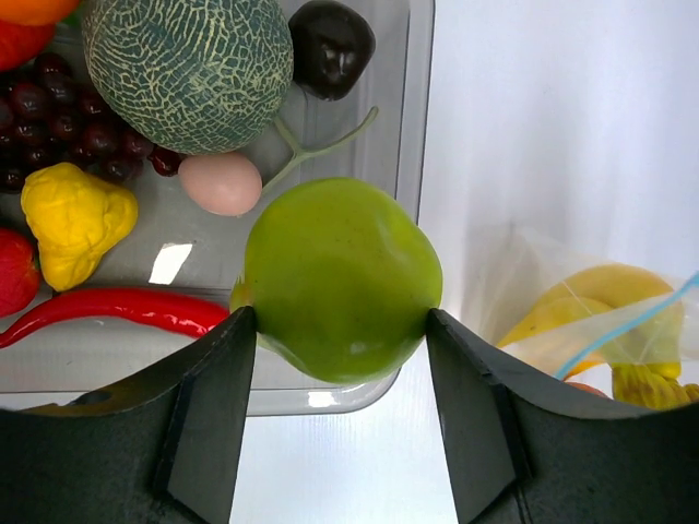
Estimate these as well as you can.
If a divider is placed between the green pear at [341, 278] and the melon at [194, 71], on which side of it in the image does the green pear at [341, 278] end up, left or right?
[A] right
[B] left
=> [A] right
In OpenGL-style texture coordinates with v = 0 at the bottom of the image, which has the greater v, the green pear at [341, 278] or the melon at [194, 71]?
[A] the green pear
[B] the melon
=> [B] the melon
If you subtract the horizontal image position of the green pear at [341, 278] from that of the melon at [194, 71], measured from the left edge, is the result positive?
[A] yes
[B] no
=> [B] no
